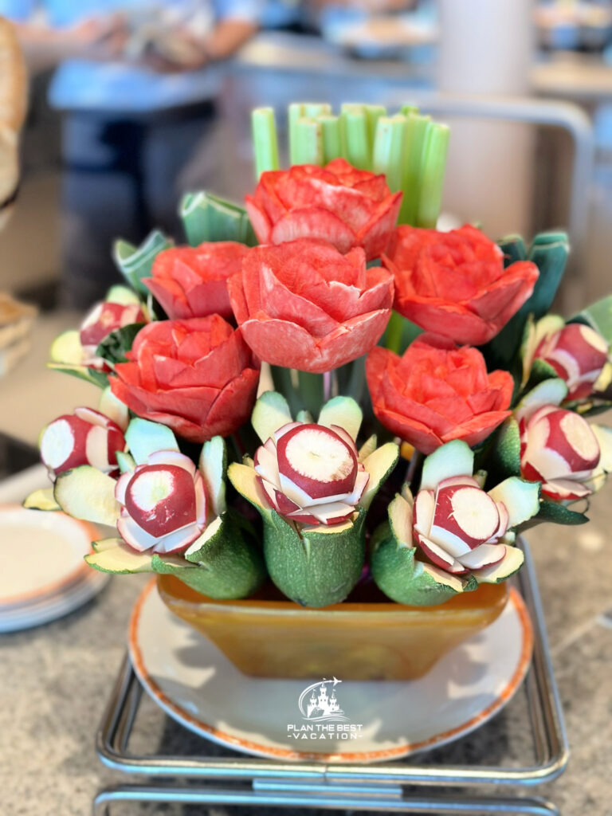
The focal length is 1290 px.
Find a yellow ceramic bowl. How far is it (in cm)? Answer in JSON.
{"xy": [334, 632], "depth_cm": 75.1}
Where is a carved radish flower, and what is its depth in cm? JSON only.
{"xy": [312, 496], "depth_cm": 65.4}
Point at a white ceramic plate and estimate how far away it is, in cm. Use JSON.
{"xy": [362, 702], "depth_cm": 78.5}
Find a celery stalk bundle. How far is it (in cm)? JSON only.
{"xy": [365, 148], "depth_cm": 78.7}
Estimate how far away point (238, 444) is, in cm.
77.9
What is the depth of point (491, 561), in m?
0.67
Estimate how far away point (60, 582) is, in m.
0.92
